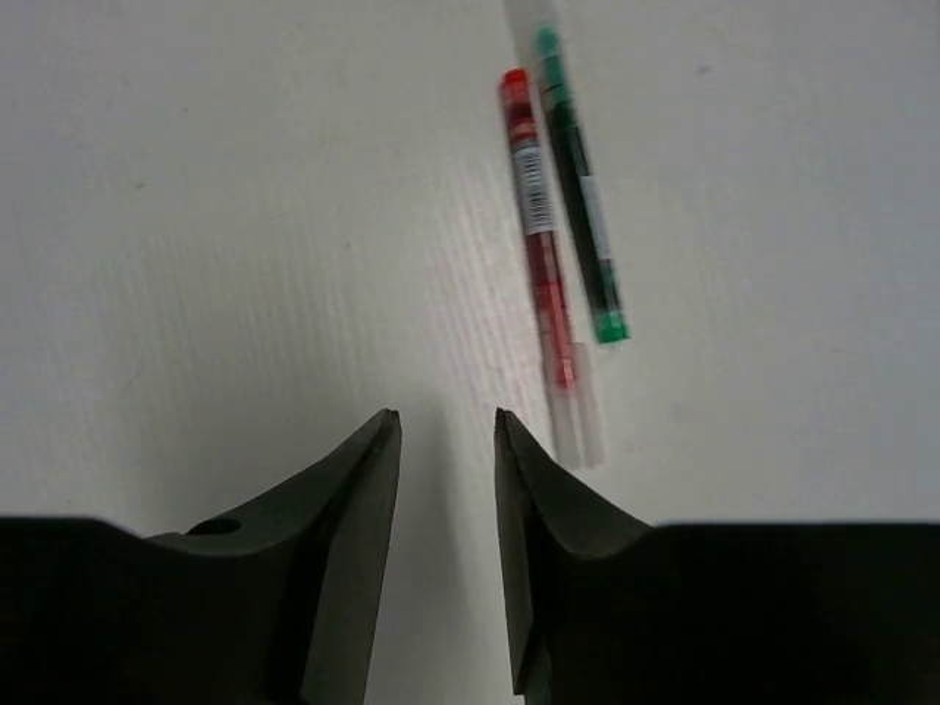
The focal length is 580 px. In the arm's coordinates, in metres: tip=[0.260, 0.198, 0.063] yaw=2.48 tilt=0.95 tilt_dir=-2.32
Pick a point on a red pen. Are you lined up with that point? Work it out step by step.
Red pen: pixel (573, 407)
Where the gripper would land, going straight down: (434, 417)
Gap right in the picture ≈ 0.049 m
Gap up in the picture ≈ 0.004 m
Picture right, in the arm's axes = (cos(yaw), sin(yaw)) = (cos(2.48), sin(2.48)) = (-0.789, 0.614)
Picture up, in the arm's axes = (-sin(yaw), cos(yaw)) = (-0.614, -0.789)
Move = gap right × picture right + gap up × picture up = 0.049 × (-0.789, 0.614) + 0.004 × (-0.614, -0.789) = (-0.041, 0.027) m
Target = tip + move = (0.260, 0.198) + (-0.041, 0.027) = (0.219, 0.225) m
Distance to move = √((-0.041)² + 0.027²) = 0.049 m
Lined up (within 0.02 m)? 0.049 ≥ 0.02, so no
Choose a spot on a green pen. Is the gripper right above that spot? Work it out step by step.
Green pen: pixel (576, 176)
Where the gripper would land, going straight down: (434, 417)
Gap right in the picture ≈ 0.048 m
Gap up in the picture ≈ 0.085 m
Picture right, in the arm's axes = (cos(yaw), sin(yaw)) = (cos(2.48), sin(2.48)) = (-0.789, 0.614)
Picture up, in the arm's axes = (-sin(yaw), cos(yaw)) = (-0.614, -0.789)
Move = gap right × picture right + gap up × picture up = 0.048 × (-0.789, 0.614) + 0.085 × (-0.614, -0.789) = (-0.090, -0.038) m
Target = tip + move = (0.260, 0.198) + (-0.090, -0.038) = (0.170, 0.160) m
Distance to move = √((-0.090)² + (-0.038)²) = 0.098 m
Lined up (within 0.02 m)? 0.098 ≥ 0.02, so no
